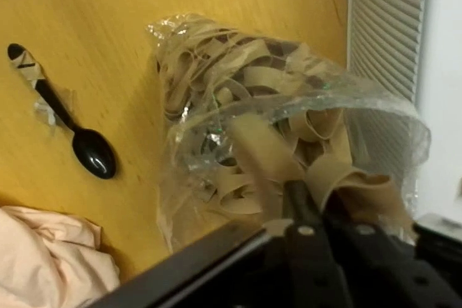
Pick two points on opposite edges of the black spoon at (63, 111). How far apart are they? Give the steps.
True span: about 15.8 cm
Edge pixels: (12, 43), (113, 177)
Span in the image = sqrt((113 - 12)^2 + (177 - 43)^2) = 168 px
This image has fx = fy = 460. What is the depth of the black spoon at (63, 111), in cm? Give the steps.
Depth = focal length * true span / span in the image = 460 * 15.8 / 168 = 43.3 cm
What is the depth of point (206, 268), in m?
0.107
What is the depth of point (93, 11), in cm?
40.8
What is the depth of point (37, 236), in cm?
47.0
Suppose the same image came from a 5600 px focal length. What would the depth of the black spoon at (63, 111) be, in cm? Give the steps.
Depth = focal length * true span / span in the image = 5600 * 15.8 / 168 = 526.7 cm
